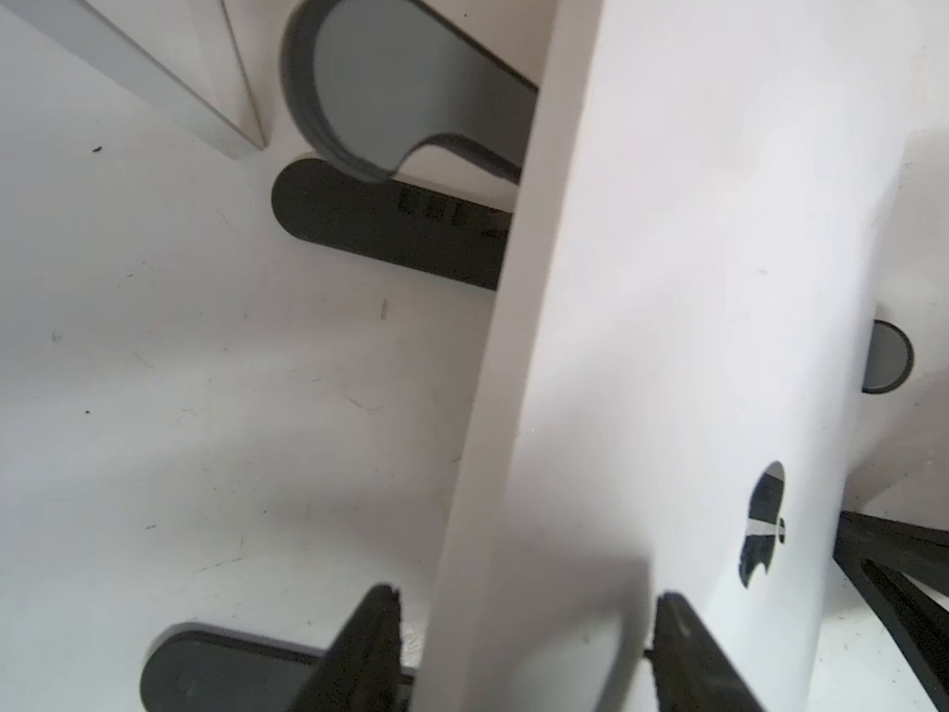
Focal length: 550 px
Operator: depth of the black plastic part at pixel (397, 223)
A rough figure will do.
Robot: 21 cm
